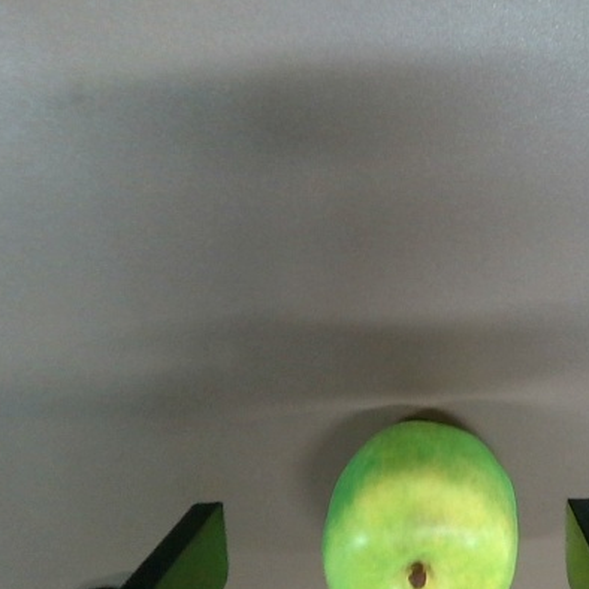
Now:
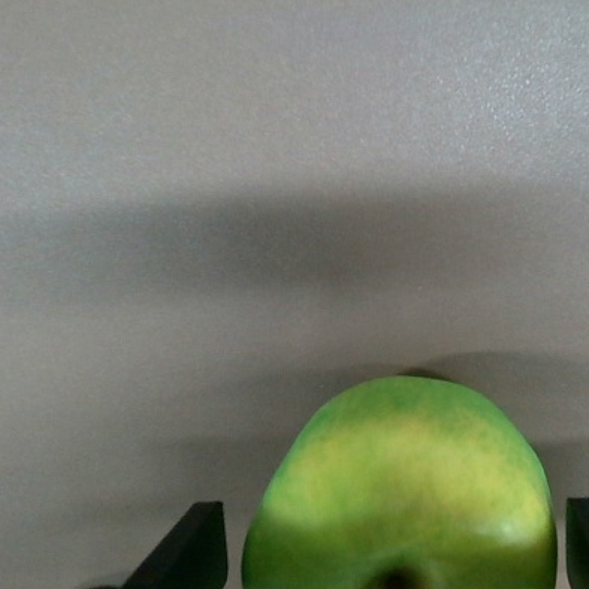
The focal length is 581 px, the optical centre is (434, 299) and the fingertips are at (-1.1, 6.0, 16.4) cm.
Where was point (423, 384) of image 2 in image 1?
[436, 436]
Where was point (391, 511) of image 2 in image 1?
[418, 531]
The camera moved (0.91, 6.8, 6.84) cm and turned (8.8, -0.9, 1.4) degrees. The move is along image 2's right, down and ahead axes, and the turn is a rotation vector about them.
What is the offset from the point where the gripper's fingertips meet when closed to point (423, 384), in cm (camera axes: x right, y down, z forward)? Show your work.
Match in image 1: (436, 436)
Lens distortion: small
With the camera's turn undone = (436, 436) rotated by (-8.8, 0.9, -1.4) degrees = (450, 534)
Disparity in y = 534 - 384 = 150 px
Pixels from centre = 534 - 299 = 235 px
Depth = (focal length × move down - pixels from centre × move ahead) / disparity = (581 × 6.8 - 235 × 6.84) / 150 = (3950.8 - 1607.4) / 150 = 2343.4 / 150 = 15.6 cm
Right of the camera = (x - centre x) × depth / focal length = (423 - 434) × 15.6 / 581 = -0.3 cm
Down from the camera = (y - centre y) × depth / focal length = (384 - 299) × 15.6 / 581 = 2.3 cm
Offset = (right, down, depth) - fingertips = (-0.3, 2.3, 15.6) - (-1.1, 6.0, 16.4) = (0.8, -3.7, -0.8) cm
Between the fingers? no
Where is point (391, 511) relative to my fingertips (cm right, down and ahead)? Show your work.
Match in image 1: (418, 531)
Lens distortion: small
With the camera's turn undone = (418, 531) rotated by (-8.8, 0.9, -1.4) degrees = (434, 642)
Disparity in y = 642 - 511 = 131 px
Pixels from centre = 642 - 299 = 343 px
Depth = (focal length × move down - pixels from centre × move ahead) / disparity = (581 × 6.8 - 343 × 6.84) / 131 = (3950.8 - 2346.12) / 131 = 1604.68 / 131 = 12.2 cm
Right of the camera = (x - centre x) × depth / focal length = (391 - 434) × 12.2 / 581 = -0.9 cm
Down from the camera = (y - centre y) × depth / focal length = (511 - 299) × 12.2 / 581 = 4.5 cm
Offset = (right, down, depth) - fingertips = (-0.9, 4.5, 12.2) - (-1.1, 6.0, 16.4) = (0.2, -1.5, -4.2) cm
Between the fingers? no
